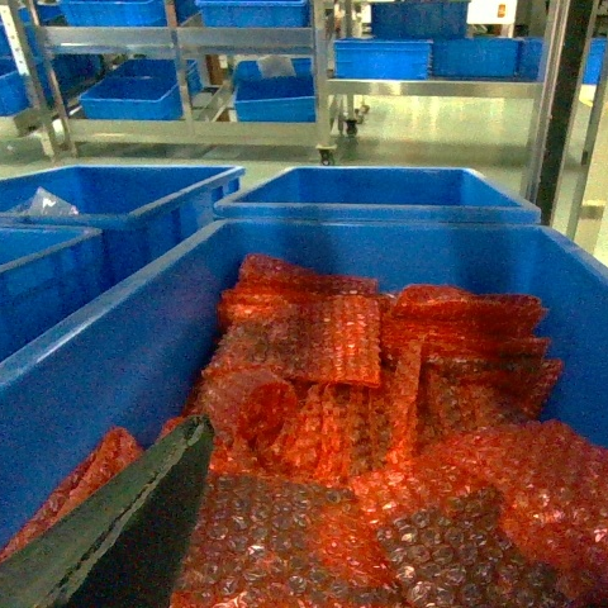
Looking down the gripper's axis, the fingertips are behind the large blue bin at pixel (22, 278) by 29 cm.
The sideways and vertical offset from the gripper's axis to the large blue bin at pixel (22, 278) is 29 cm to the left and 11 cm down.
